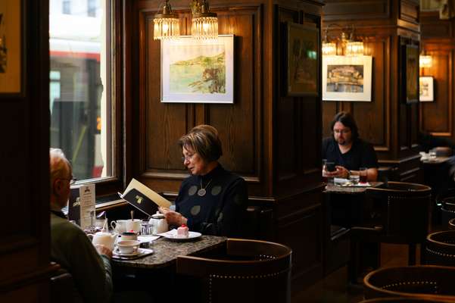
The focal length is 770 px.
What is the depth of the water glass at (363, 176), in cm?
744.9
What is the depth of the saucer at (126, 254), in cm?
424.4
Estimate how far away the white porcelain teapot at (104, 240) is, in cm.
428.5
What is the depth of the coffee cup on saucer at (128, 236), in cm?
447.1
